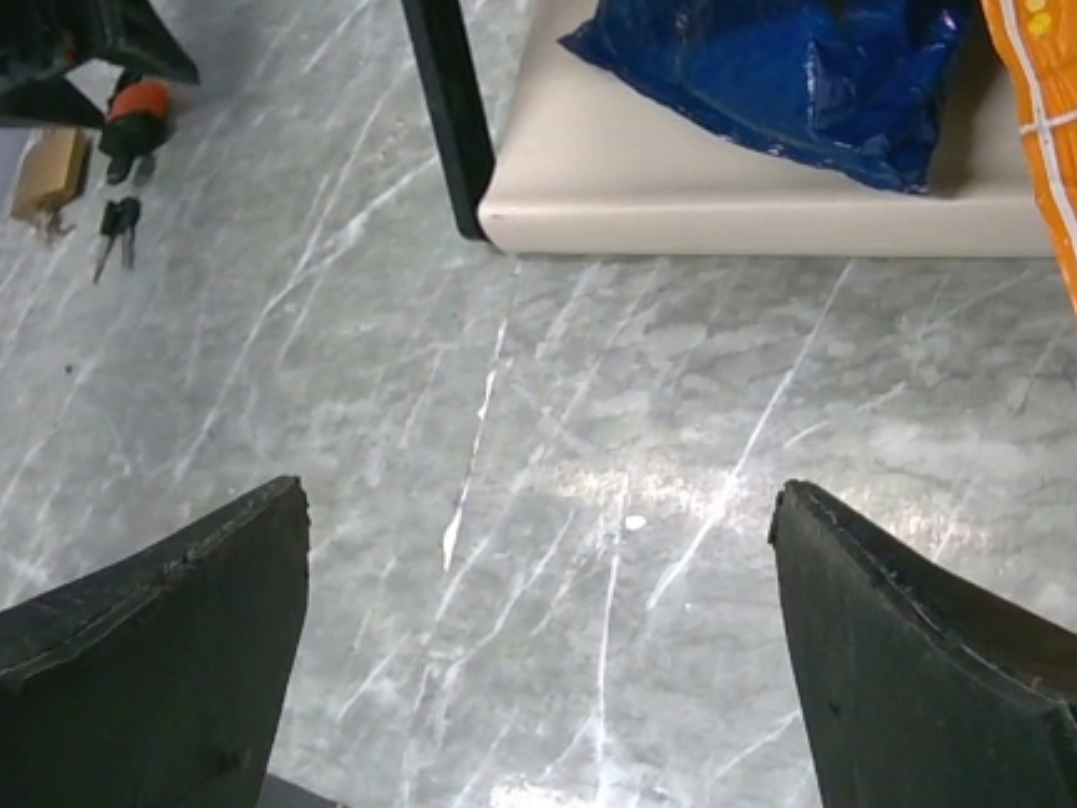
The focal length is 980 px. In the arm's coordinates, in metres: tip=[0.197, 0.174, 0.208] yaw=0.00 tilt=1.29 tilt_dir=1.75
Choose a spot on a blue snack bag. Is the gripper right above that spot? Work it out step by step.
Blue snack bag: pixel (791, 8)
Going straight down, the gripper lands at: (909, 631)
Gap right in the picture ≈ 0.007 m, after correcting for the viewing angle (in raw pixels, the point is left of the landing spot)
Gap up in the picture ≈ 0.183 m
Picture right, in the arm's axes = (cos(yaw), sin(yaw)) = (cos(0.00), sin(0.00)) = (1.000, 0.000)
Picture up, in the arm's axes = (-sin(yaw), cos(yaw)) = (0.000, 1.000)
Move = gap right × picture right + gap up × picture up = 0.007 × (1.000, 0.000) + 0.183 × (0.000, 1.000) = (0.007, 0.183) m
Target = tip + move = (0.197, 0.174) + (0.007, 0.183) = (0.204, 0.357) m
Length of the move = √(0.007² + 0.183²) = 0.183 m
Lined up (within 0.02 m)? 0.183 ≥ 0.02, so no
